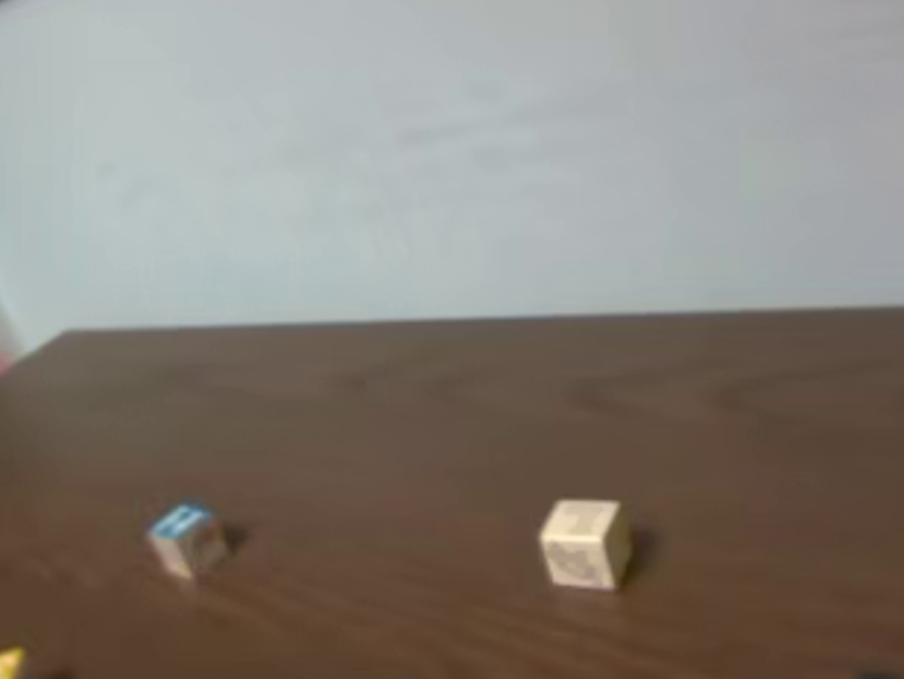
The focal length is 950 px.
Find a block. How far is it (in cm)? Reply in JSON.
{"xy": [583, 531], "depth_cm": 42.6}
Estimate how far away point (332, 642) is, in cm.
46.0
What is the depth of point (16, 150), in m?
1.020
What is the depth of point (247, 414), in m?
0.728
